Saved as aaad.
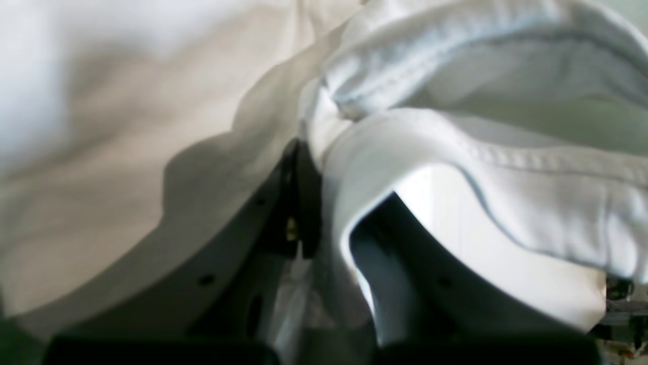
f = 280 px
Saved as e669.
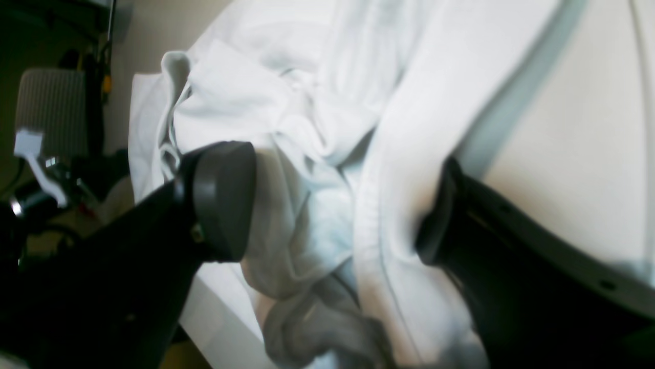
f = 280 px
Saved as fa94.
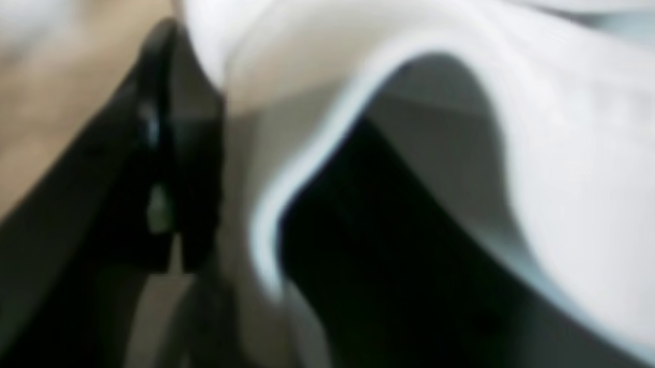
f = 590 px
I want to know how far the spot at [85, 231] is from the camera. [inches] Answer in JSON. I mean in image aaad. {"value_in": 3.9}
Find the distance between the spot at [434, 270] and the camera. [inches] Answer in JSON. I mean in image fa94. {"value_in": 2.7}
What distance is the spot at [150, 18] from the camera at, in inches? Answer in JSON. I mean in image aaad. {"value_in": 4.6}
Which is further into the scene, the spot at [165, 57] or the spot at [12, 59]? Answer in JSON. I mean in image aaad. {"value": "spot at [165, 57]"}
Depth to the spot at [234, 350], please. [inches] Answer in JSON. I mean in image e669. {"value_in": 9.1}
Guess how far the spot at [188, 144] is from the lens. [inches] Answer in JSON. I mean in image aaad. {"value_in": 4.9}
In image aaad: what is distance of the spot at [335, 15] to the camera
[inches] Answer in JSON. {"value_in": 7.5}
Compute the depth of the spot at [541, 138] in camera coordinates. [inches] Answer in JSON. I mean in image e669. {"value_in": 3.4}
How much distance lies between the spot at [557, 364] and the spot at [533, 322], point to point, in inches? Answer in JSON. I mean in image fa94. {"value_in": 0.2}
